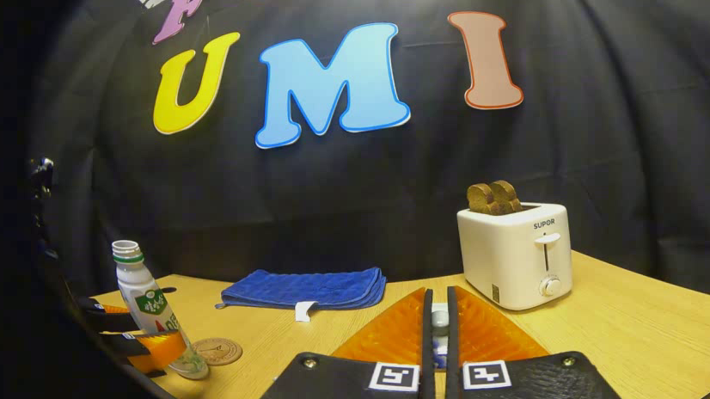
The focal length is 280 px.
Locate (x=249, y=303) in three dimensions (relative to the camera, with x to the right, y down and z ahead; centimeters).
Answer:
(-22.6, 23.8, 49.9)

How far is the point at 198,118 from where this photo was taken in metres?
0.586

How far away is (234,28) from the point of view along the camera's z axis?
574 mm

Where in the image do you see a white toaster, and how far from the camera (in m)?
(515, 255), 0.286 m

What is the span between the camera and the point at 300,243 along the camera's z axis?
623 mm

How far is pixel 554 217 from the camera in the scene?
0.886ft

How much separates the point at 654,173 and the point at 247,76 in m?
0.948

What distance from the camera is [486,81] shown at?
0.539 meters

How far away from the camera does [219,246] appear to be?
0.648m

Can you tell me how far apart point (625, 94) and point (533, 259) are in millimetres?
504

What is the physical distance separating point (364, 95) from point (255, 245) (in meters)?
0.466

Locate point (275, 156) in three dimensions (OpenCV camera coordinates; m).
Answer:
(-0.180, -0.100, 0.591)

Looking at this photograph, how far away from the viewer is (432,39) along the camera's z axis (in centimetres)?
54.5

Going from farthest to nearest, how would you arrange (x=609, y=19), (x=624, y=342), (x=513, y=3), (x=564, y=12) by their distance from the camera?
(x=513, y=3) → (x=564, y=12) → (x=609, y=19) → (x=624, y=342)

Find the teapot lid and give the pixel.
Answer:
(439,324)

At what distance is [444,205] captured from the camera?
0.571 meters

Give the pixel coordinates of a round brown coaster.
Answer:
[217,350]

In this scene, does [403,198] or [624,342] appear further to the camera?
[403,198]

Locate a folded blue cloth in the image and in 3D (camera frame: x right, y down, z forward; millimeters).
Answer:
(304, 286), at (-114, 207, 555)

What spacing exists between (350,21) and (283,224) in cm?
58.4

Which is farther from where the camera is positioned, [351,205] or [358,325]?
[351,205]

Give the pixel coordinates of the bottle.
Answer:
[149, 310]
